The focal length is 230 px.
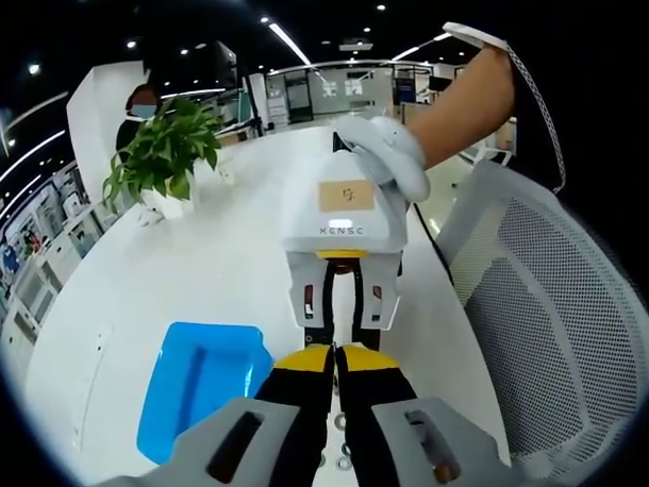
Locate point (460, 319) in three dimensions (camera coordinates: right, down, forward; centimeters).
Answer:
(16.1, 9.1, 22.2)

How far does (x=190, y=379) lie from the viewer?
194mm

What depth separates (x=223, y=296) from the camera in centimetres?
30.5

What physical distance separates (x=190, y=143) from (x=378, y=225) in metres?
0.569

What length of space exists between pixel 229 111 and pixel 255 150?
5617 millimetres

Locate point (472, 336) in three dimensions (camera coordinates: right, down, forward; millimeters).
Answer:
(168, 107, 200)

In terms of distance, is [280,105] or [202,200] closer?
[202,200]

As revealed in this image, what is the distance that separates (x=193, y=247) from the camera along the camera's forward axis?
0.424 metres

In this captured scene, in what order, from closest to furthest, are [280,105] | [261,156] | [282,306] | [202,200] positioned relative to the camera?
[282,306] → [202,200] → [261,156] → [280,105]

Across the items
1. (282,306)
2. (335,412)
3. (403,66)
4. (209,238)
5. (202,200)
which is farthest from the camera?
(403,66)

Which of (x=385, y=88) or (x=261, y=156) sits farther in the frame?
(x=385, y=88)

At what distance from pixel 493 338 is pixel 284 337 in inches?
10.33

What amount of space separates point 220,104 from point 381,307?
22.039 feet

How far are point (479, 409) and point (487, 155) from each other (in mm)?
2129

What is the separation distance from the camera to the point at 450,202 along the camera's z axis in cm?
185.8

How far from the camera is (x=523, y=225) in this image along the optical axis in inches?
7.48

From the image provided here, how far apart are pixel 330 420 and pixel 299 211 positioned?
18.8 centimetres

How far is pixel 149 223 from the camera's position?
581 millimetres

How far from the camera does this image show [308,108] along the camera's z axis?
18.379ft

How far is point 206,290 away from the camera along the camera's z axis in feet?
1.042

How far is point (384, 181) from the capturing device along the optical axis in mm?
106

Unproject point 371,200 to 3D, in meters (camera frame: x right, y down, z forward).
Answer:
(0.021, -0.020, 0.099)

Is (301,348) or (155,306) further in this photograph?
(155,306)
